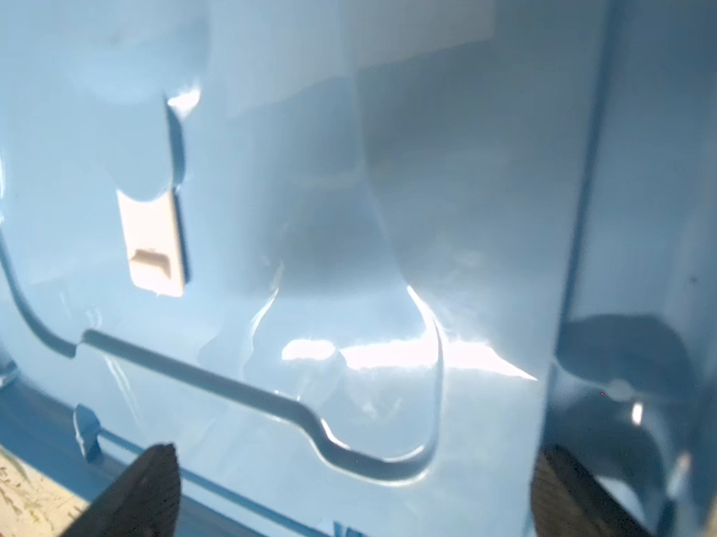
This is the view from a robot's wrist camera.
Identify the one closer to the camera: point column 619, row 63 or point column 542, row 460.
[1] point column 542, row 460 [2] point column 619, row 63
-> 2
Depth estimate for the blue lid at column 363, row 94, please.
[1] 0.126 metres [2] 0.289 metres [3] 0.191 metres [4] 0.083 metres
-> 4
camera to point column 363, row 85 distance pls
[1] 0.082 metres [2] 0.027 metres [3] 0.047 metres
-> 1
Of the two, point column 3, row 471 and point column 659, row 180, which one is farther back?
[1] point column 3, row 471 [2] point column 659, row 180
-> 1
How far does point column 716, row 319 lie from the point of view of this shot?
[1] 0.077 metres [2] 0.050 metres [3] 0.032 metres
-> 1
